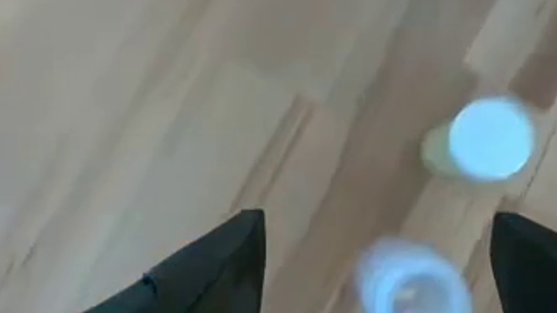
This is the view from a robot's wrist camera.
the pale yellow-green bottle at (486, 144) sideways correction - 4.0 cm right.
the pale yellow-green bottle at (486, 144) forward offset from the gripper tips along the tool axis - 7.9 cm.
